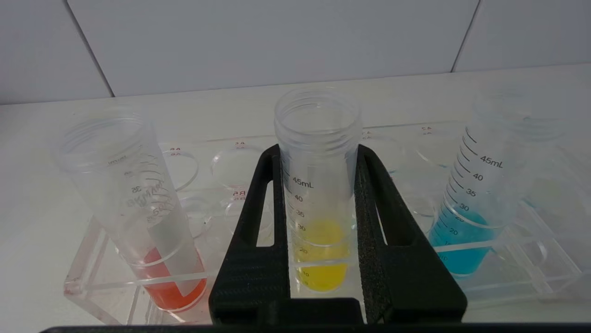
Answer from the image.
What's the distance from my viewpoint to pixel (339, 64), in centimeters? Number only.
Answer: 33.6
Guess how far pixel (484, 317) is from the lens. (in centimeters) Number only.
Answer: 17.8
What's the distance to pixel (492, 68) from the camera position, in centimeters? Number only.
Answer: 35.5
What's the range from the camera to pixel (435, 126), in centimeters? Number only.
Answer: 29.6
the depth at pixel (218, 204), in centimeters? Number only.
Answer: 23.8
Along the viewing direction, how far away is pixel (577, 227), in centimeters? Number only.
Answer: 21.8
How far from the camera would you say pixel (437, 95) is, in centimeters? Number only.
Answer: 33.3
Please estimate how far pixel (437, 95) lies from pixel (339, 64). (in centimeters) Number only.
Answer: 11.6
